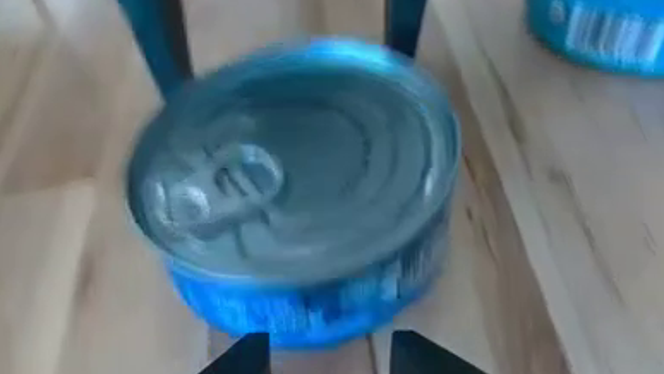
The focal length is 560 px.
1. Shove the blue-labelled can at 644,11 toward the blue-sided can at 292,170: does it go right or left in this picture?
left
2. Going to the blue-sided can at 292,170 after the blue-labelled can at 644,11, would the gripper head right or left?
left
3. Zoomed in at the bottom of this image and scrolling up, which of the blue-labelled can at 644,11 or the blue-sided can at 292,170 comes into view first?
the blue-sided can
